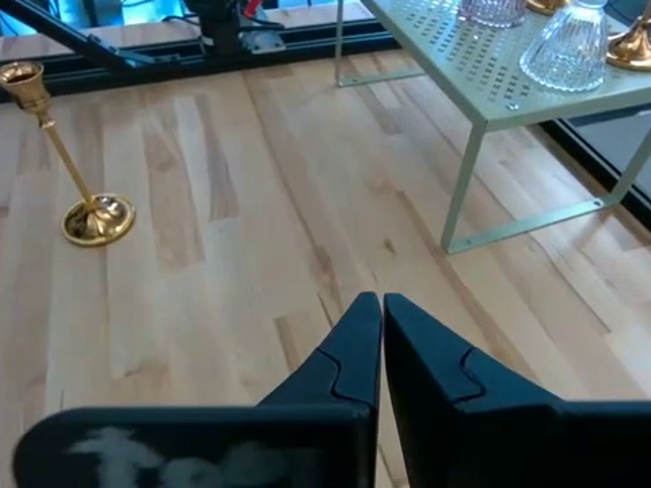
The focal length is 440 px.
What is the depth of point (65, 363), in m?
0.343
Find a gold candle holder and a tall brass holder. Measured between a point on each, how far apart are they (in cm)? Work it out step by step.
Gold candle holder: pixel (638, 53), depth: about 38.5 cm
Tall brass holder: pixel (98, 218), depth: about 42.6 cm
Gap in the image plane: about 51.8 cm
Depth gap = 42.6 - 38.5 = 4.1 cm
Distance = sqrt(gap in the image plane^2 + depth gap^2) = sqrt(51.8^2 + 4.1^2) = 52.0 cm
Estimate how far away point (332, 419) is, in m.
0.035
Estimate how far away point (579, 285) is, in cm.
42.0
